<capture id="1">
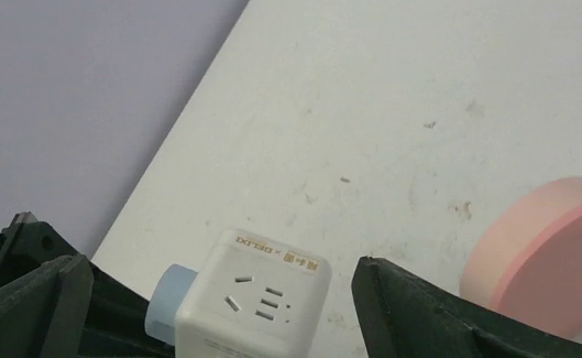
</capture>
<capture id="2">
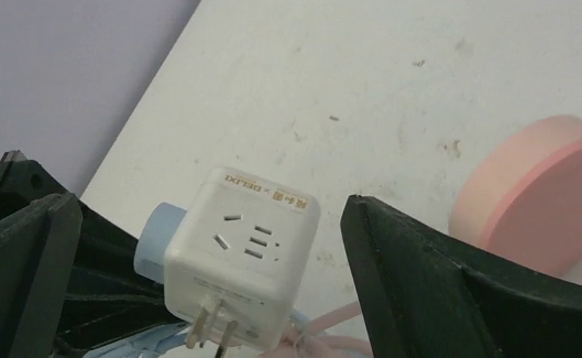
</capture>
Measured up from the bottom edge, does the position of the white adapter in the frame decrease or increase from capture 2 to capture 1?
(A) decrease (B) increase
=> A
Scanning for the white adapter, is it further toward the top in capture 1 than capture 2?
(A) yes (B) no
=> B
